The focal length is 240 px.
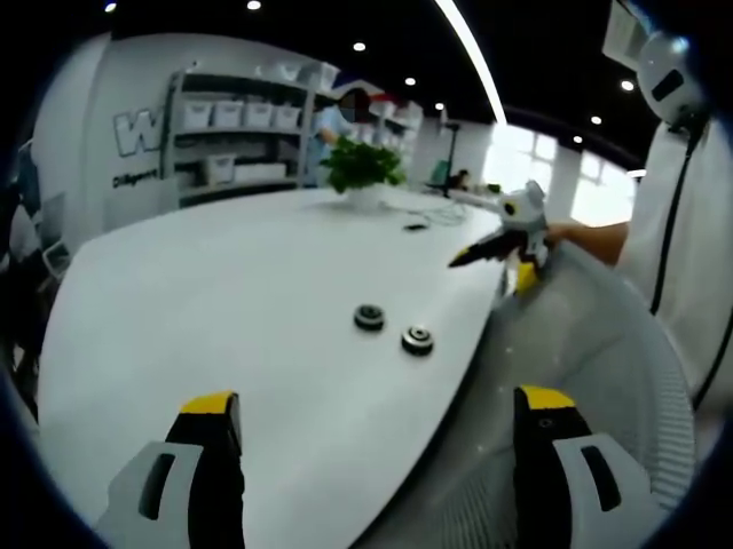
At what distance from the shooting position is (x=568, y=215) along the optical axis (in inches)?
141.21

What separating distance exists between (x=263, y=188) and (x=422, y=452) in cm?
305.2

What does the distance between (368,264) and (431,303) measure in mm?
169

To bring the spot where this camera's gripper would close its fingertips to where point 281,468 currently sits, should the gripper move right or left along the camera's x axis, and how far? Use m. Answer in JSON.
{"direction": "left", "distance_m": 0.079}

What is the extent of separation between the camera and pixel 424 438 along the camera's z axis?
192mm

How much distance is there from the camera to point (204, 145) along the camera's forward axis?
1.840 m

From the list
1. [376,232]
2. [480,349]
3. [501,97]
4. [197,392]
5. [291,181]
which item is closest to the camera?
[197,392]

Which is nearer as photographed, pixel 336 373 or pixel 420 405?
pixel 420 405

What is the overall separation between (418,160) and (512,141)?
7.026 feet

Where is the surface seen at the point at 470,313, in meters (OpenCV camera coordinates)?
(0.168, 0.057, 0.398)

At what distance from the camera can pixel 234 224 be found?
0.659 metres

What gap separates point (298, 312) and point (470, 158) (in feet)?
17.224

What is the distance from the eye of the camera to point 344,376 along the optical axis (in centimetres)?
25.0

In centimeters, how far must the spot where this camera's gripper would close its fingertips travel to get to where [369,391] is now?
13.4

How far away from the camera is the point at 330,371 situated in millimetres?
254

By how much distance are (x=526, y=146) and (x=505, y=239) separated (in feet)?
16.878

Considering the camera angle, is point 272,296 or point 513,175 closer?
point 272,296

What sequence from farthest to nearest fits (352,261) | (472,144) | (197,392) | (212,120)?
(472,144)
(212,120)
(352,261)
(197,392)

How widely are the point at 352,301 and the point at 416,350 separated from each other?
139 mm

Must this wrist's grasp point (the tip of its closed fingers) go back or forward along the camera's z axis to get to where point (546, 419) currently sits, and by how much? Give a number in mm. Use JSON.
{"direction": "back", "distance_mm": 51}

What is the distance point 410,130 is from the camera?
4.012 meters

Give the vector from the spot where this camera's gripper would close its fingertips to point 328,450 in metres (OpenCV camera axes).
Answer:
(-0.043, 0.088, 0.055)

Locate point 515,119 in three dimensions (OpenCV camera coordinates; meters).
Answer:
(2.970, -3.368, 3.590)

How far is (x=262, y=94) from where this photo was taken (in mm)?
1924

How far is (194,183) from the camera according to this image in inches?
76.57

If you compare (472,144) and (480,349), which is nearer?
(480,349)

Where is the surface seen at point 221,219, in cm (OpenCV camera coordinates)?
(-52.7, -21.6, 70.9)
